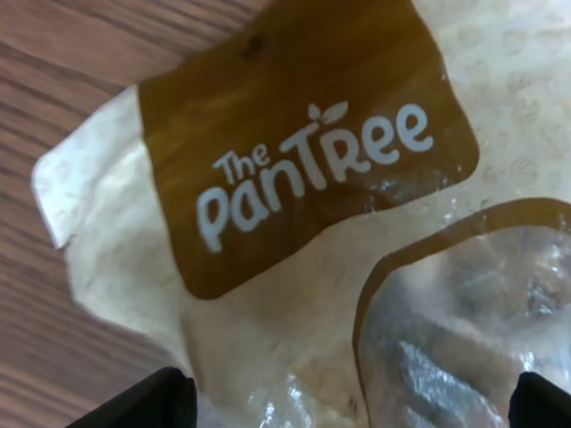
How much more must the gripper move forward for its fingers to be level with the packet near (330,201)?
0.3 in in the pointing direction.

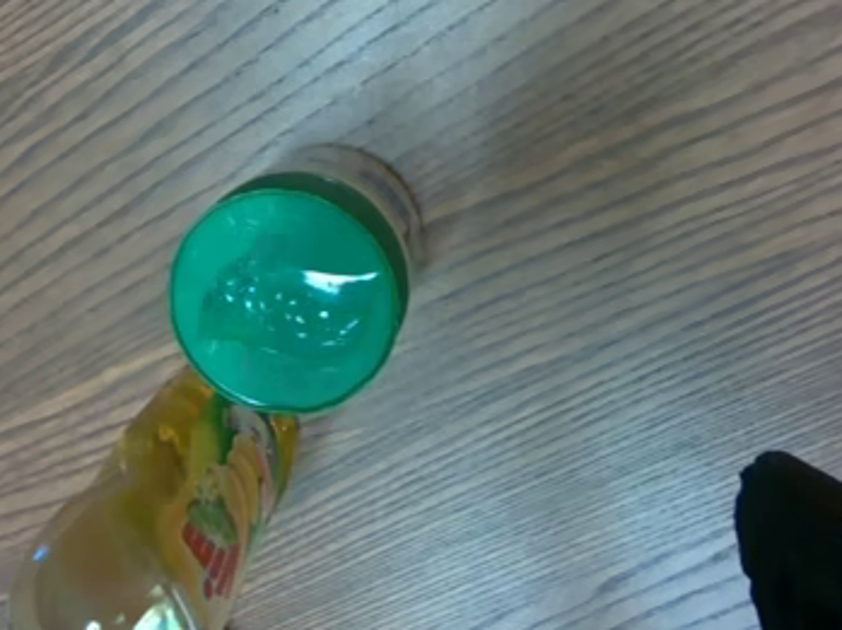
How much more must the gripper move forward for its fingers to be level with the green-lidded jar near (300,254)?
4.4 in in the pointing direction.

